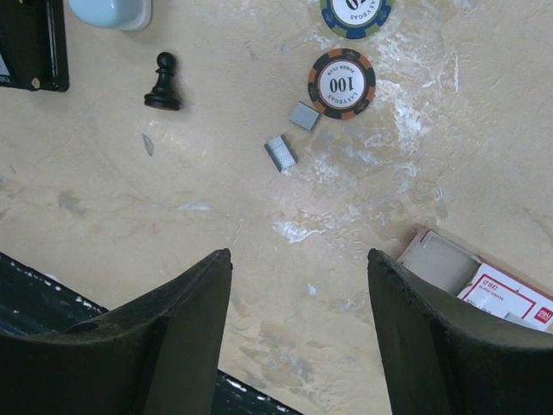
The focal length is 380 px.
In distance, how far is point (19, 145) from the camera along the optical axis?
269 millimetres

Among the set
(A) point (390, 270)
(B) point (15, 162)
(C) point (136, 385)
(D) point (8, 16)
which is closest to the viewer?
(C) point (136, 385)

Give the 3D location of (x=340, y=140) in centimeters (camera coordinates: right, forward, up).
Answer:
(4.0, 23.3, 4.2)

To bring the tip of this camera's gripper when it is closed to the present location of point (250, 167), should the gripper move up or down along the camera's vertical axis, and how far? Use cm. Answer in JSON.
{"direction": "up", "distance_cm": 5.4}

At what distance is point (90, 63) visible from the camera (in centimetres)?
24.2

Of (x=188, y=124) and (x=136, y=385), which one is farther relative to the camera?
(x=188, y=124)

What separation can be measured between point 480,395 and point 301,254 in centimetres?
21.0

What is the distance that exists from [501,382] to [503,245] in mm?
225

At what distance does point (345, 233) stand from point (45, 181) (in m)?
0.21

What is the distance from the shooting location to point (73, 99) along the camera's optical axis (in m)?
0.25

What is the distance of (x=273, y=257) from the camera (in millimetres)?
267

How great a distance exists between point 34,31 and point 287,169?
0.17 m

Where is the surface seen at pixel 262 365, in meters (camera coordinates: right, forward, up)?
(-0.011, 0.302, -0.127)

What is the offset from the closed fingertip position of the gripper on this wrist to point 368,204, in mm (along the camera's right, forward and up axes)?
(53, 96, 30)

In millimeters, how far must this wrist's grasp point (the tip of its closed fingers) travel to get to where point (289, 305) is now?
139

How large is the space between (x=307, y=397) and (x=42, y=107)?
290 mm

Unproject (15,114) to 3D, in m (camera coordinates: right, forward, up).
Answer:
(-0.173, 0.261, 0.062)

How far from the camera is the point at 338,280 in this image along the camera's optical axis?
0.27 meters

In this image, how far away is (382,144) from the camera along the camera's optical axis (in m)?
0.23

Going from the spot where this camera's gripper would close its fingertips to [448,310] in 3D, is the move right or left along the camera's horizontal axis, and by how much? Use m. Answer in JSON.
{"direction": "right", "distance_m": 0.031}

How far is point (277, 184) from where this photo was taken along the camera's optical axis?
249 mm

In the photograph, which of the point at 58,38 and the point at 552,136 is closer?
the point at 552,136

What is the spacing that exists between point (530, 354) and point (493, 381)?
0.01 m

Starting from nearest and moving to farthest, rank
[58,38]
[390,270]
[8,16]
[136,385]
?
1. [136,385]
2. [390,270]
3. [8,16]
4. [58,38]

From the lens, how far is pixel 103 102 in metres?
0.25

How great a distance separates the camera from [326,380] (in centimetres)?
29.8
